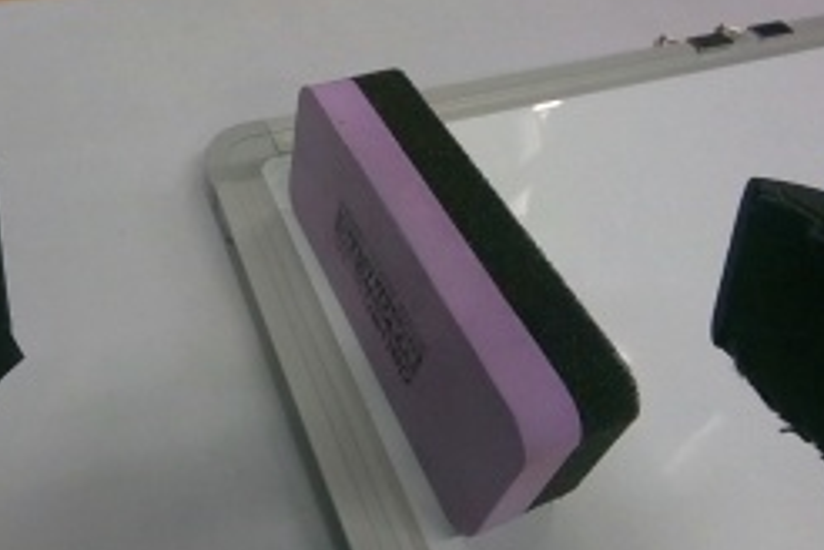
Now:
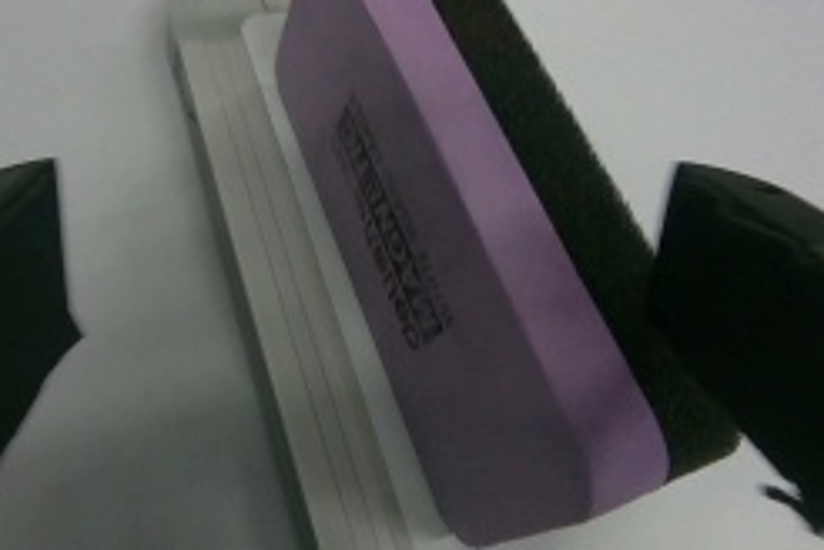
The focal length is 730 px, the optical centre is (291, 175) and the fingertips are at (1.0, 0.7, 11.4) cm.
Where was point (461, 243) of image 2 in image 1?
[422, 290]
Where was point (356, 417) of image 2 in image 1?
[371, 442]
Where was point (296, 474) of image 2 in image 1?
[331, 499]
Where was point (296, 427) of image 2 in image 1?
[325, 457]
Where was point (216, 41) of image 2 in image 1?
[242, 181]
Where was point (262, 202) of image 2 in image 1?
[288, 297]
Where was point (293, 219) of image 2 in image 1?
[312, 306]
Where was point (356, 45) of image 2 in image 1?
[338, 165]
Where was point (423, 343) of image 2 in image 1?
[413, 376]
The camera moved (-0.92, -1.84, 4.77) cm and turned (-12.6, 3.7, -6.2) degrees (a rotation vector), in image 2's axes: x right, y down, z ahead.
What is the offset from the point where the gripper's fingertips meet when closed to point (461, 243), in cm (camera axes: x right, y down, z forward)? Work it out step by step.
Same point in image 1: (422, 290)
Lens distortion: small
Without the rotation = (422, 290) rotated by (12.6, -3.7, 6.2) degrees = (368, 139)
Parallax in y = 139 − 243 = -104 px
Pixels from centre = 139 − 175 = -36 px
Depth = (focal length × move down − pixels from centre × move ahead) ÷ parallax = (730 × (-1.84) − (-36) × 4.77) ÷ (-104) = (-1343.2 − (-171.72)) ÷ (-104) = -1171.48 ÷ (-104) = 11.3 cm
Right of the camera = (x − centre x) × depth ÷ focal length = (461 − 291) × 11.3 ÷ 730 = 2.6 cm
Down from the camera = (y − centre y) × depth ÷ focal length = (243 − 175) × 11.3 ÷ 730 = 1.1 cm
From the fingertips = (right, down, depth) − fingertips = (2.6, 1.1, 11.3) − (1.0, 0.7, 11.4) = (1.6, 0.4, -0.1) cm
Would the fingertips close on that exact spot? yes
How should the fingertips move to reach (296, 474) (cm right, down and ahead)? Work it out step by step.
Same point in image 1: (331, 499)
Lens distortion: small
Without the rotation = (331, 499) rotated by (12.6, -3.7, 6.2) degrees = (258, 321)
Parallax in y = 321 − 474 = -153 px
Pixels from centre = 321 − 175 = 146 px
Depth = (focal length × move down − pixels from centre × move ahead) ÷ parallax = (730 × (-1.84) − 146 × 4.77) ÷ (-153) = (-1343.2 − 696.42) ÷ (-153) = -2039.62 ÷ (-153) = 13.3 cm
Right of the camera = (x − centre x) × depth ÷ focal length = (296 − 291) × 13.3 ÷ 730 = 0.1 cm
Down from the camera = (y − centre y) × depth ÷ focal length = (474 − 175) × 13.3 ÷ 730 = 5.4 cm
From the fingertips = (right, down, depth) − fingertips = (0.1, 5.4, 13.3) − (1.0, 0.7, 11.4) = (-0.9, 4.7, 1.9) cm
Would the fingertips close on that exact spot? no
